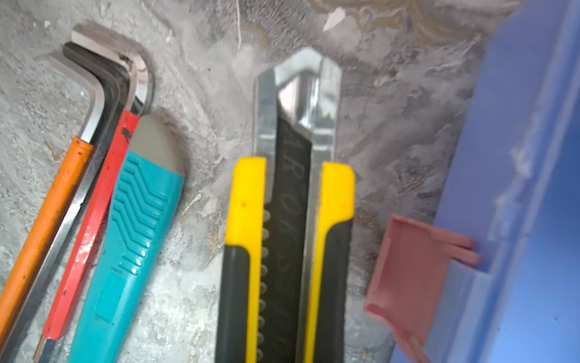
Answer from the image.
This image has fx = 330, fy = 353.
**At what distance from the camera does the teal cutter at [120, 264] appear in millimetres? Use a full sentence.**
From the viewpoint of this photo, the teal cutter at [120, 264] is 168 millimetres away.

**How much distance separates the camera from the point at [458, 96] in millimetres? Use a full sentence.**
The camera is separated from the point at [458, 96] by 175 millimetres.

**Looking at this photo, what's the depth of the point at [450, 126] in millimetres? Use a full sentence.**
The range from the camera to the point at [450, 126] is 174 millimetres.

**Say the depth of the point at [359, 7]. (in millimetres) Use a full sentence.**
In this image, the depth of the point at [359, 7] is roughly 177 millimetres.

